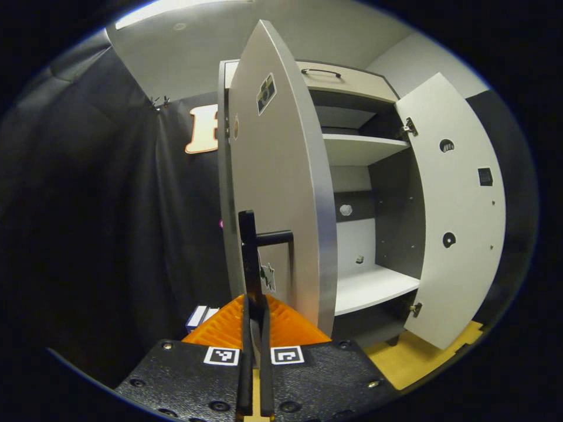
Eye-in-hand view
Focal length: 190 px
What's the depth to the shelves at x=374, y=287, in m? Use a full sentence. The shelves at x=374, y=287 appears at a camera distance of 0.460 m.
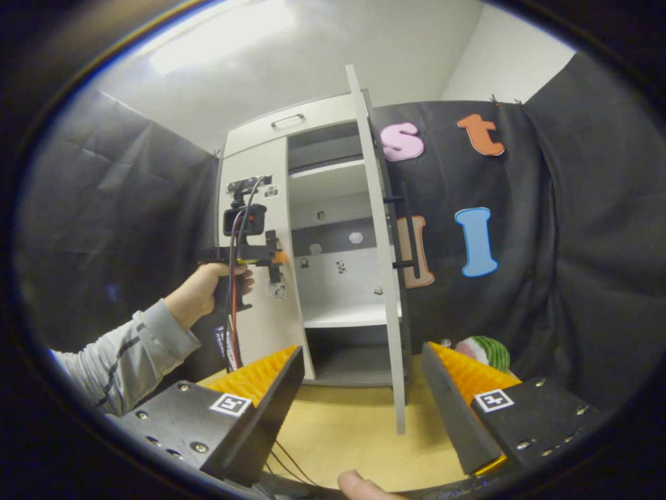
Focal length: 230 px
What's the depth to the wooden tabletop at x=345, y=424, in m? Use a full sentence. The wooden tabletop at x=345, y=424 appears at a camera distance of 0.431 m.
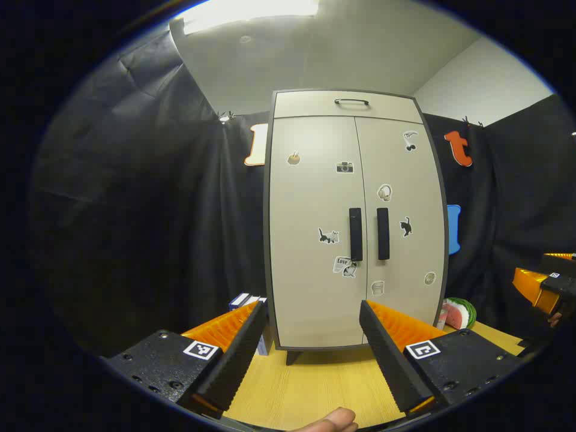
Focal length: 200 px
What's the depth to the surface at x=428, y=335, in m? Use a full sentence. The surface at x=428, y=335 appears at a camera distance of 0.067 m.
